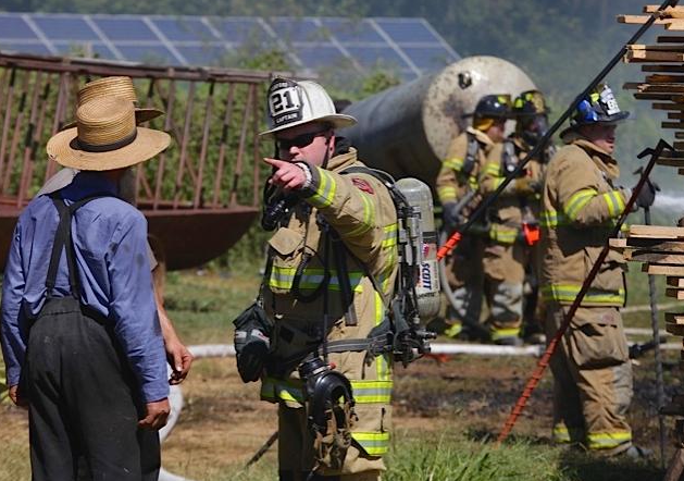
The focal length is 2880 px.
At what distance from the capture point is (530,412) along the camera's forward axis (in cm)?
1878

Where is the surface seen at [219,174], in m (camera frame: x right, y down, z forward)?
(-1.15, -0.61, 26.86)

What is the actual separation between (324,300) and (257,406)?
8684mm

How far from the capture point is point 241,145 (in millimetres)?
27390

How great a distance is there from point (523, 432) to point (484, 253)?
8.25m

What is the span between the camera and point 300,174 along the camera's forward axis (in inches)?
369

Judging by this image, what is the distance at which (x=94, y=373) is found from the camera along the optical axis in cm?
943

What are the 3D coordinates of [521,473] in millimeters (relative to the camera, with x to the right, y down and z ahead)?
(840, 1092, 13469)

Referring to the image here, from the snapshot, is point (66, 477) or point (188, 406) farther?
point (188, 406)

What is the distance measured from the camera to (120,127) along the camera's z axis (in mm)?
9804

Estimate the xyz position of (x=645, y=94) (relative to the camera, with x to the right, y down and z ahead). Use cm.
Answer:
(121, -58, 1147)

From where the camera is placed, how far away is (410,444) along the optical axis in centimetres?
1434

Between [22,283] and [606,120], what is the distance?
6211mm

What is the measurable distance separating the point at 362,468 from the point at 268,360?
2.16 feet

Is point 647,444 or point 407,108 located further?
point 407,108

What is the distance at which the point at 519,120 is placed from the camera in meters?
24.8

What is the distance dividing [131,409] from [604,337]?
240 inches

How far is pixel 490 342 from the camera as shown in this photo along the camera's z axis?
84.1 feet

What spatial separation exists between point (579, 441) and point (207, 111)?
37.6 ft

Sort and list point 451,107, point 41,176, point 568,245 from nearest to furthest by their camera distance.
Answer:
point 568,245 → point 451,107 → point 41,176

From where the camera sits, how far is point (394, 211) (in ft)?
35.1

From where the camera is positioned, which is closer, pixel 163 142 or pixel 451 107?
pixel 163 142

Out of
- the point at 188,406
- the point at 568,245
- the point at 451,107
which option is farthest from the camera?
the point at 451,107
